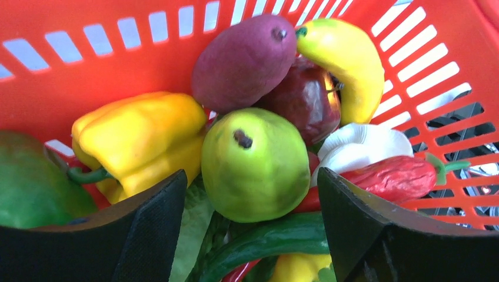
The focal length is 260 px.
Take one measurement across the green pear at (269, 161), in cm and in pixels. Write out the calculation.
True size ≈ 6.4 cm
Opposite edges: (202, 172), (307, 156)
Size in the image = √((307 − 202)² + (172 − 156)²) = 106 px
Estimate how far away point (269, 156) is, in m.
0.128
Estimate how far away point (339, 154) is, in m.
0.189
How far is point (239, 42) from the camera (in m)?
0.123
